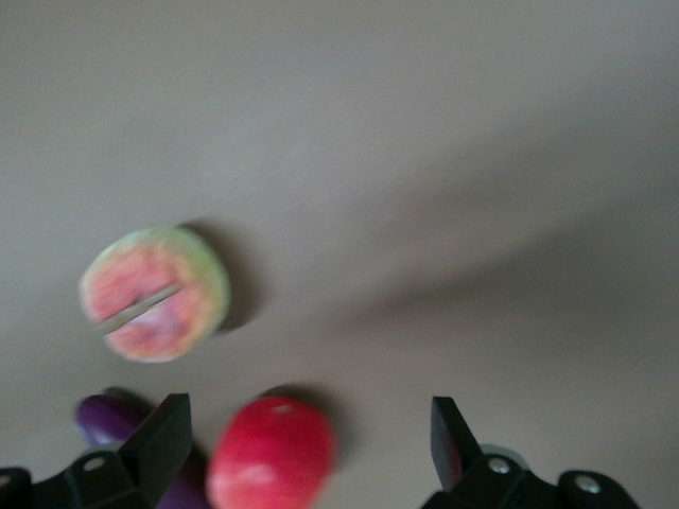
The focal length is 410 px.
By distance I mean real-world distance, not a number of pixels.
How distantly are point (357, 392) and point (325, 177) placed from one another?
0.145 meters

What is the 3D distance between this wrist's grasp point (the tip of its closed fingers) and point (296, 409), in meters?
0.095

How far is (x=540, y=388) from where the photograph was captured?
0.851ft

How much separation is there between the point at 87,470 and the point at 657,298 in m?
0.285

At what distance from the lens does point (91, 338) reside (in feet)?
0.981

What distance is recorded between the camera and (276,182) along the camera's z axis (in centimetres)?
25.6

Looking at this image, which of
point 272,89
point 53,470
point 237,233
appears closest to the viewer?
point 272,89

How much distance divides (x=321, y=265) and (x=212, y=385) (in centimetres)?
12.1

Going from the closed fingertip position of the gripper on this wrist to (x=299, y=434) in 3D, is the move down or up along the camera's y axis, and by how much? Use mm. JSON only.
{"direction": "down", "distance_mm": 44}

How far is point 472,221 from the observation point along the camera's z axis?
0.245 m

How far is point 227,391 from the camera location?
0.292m

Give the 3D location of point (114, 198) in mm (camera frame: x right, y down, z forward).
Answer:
(-153, -38, 273)

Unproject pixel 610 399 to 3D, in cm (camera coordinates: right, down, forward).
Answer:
(16.8, 9.0, 25.4)

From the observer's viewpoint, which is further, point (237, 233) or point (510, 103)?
point (237, 233)

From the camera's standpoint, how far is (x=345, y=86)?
0.239m

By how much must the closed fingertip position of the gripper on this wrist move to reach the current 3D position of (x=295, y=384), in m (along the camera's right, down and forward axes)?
(-0.021, 0.029, 0.119)

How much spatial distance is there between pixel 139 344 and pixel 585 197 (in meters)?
0.264

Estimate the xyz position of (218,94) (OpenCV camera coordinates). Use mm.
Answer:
(-76, -99, 250)

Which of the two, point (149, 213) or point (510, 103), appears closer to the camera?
point (510, 103)

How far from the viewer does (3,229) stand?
29.0 cm

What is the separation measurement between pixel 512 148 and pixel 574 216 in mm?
53

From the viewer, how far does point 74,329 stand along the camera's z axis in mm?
299

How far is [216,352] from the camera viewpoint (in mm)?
287

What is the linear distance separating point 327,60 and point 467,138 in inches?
3.65

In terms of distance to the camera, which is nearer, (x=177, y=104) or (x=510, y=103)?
(x=510, y=103)

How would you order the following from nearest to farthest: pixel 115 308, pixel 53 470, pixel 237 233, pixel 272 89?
pixel 115 308
pixel 272 89
pixel 237 233
pixel 53 470

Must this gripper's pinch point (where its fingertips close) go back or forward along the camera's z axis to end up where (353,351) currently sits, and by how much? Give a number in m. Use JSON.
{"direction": "forward", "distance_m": 0.108}
